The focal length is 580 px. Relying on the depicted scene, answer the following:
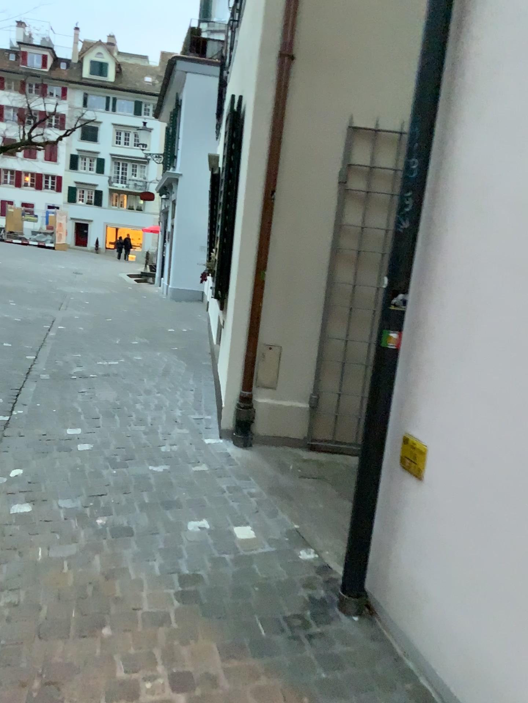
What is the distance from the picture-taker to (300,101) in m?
3.64

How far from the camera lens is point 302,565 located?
246cm

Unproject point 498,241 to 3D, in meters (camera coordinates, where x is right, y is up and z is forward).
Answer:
(0.66, 0.29, 1.65)

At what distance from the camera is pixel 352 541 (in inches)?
84.6

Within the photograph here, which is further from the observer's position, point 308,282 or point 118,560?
point 308,282

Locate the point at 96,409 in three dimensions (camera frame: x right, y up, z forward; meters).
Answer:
(-1.24, -0.49, 4.34)

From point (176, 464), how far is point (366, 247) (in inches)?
71.6

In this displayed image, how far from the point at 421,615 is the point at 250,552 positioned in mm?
851

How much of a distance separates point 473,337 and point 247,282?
2.21 m

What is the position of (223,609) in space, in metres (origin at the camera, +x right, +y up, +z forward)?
(-0.15, -0.97, 2.12)

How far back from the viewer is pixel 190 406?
4.61 m

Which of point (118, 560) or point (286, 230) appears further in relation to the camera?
point (286, 230)

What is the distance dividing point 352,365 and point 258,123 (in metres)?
1.67

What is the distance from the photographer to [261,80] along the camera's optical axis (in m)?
3.58

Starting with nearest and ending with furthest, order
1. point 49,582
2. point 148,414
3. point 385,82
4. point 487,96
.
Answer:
point 487,96 → point 49,582 → point 385,82 → point 148,414

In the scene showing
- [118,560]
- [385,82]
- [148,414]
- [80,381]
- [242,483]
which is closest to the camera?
[118,560]

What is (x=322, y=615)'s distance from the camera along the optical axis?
2.13 metres

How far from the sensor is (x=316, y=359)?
3916 millimetres

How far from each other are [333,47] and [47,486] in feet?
9.96

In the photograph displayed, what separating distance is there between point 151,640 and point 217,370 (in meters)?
2.28

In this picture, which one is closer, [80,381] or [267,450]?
[267,450]

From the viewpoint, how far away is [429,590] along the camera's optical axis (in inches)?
73.7

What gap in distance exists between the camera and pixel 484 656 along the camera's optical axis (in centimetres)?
161
